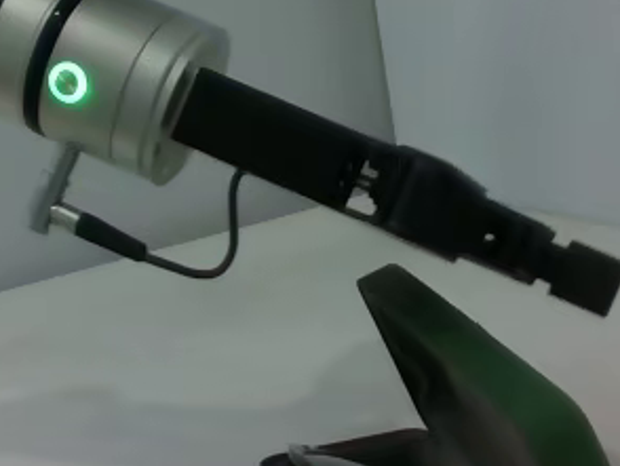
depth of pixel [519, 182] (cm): 85.9
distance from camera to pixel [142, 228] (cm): 89.6
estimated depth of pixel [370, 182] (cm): 40.2
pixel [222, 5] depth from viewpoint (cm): 89.7
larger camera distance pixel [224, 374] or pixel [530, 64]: pixel [530, 64]
